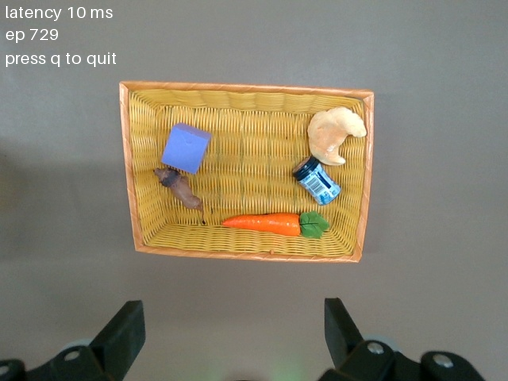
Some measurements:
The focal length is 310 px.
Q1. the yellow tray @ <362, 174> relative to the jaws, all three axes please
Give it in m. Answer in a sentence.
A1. It's 0.19 m to the right, 0.05 m up and 0.35 m forward.

